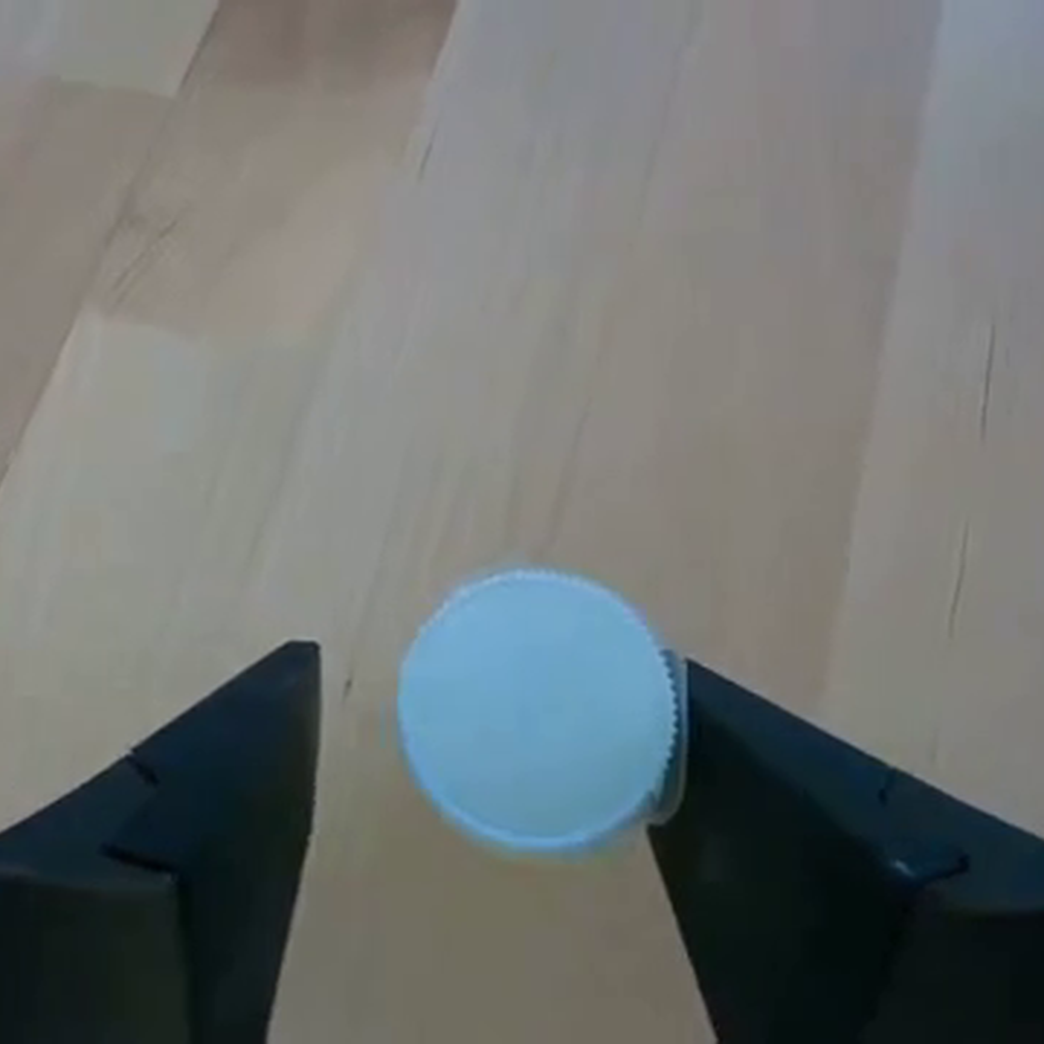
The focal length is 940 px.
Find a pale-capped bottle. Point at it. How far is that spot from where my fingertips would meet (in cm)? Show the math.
Where the fingertips would meet: at (481, 694), depth ≈ 11.0 cm
Pale-capped bottle: at (537, 711), depth ≈ 8.5 cm
Ahead = object depth - fingertip depth = 8.5 - 11.0 = -2.5 cm
Right of the fingertips ≈ 0.3 cm
Down from the fingertips ≈ -0.3 cm
Total distance = √(ahead² + right² + down²) = √((-2.5)² + 0.3² + (-0.3)²) = 2.5 cm
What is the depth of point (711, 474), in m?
0.158
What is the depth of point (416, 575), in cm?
15.5
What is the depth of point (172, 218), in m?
0.178
